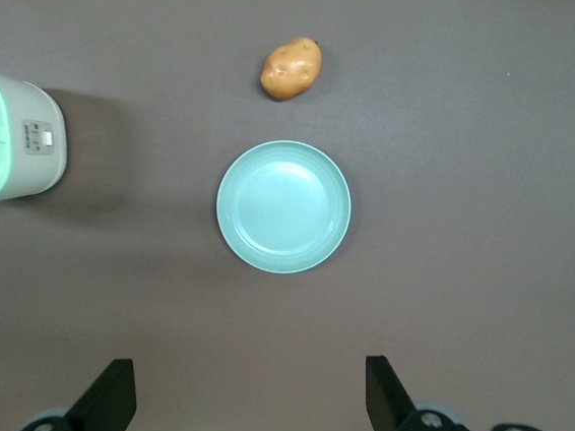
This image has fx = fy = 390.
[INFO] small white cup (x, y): Not in the image.
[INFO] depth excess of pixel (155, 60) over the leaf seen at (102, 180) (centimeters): Can't see any leaf.
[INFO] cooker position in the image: (6, 143)
